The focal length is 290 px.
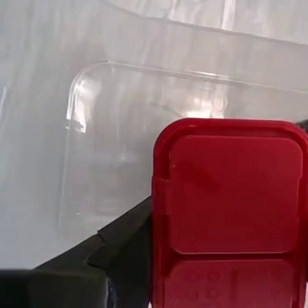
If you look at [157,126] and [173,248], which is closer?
[173,248]

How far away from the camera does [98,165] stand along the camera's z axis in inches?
7.45

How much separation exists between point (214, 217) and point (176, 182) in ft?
0.05

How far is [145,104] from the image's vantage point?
7.49 inches

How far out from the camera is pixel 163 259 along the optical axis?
0.271 feet

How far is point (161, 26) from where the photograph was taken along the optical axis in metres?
0.19

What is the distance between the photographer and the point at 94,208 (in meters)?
0.19

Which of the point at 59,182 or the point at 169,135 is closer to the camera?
the point at 169,135

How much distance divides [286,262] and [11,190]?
0.17 m

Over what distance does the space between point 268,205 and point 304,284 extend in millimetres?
28

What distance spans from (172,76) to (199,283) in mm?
140

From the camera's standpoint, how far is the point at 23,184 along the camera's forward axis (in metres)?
0.19

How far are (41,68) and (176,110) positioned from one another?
0.09 meters

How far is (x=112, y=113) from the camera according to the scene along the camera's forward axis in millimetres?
190

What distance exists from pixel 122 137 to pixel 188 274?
0.394 feet

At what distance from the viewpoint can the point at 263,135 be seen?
0.08 meters

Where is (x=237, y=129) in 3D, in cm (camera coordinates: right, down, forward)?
(2.3, -0.7, 8.0)

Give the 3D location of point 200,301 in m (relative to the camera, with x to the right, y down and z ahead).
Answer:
(0.013, 0.043, 0.082)

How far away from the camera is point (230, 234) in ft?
0.26

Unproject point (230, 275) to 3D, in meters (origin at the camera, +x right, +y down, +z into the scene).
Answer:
(0.022, 0.035, 0.081)

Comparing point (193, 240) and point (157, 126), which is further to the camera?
point (157, 126)
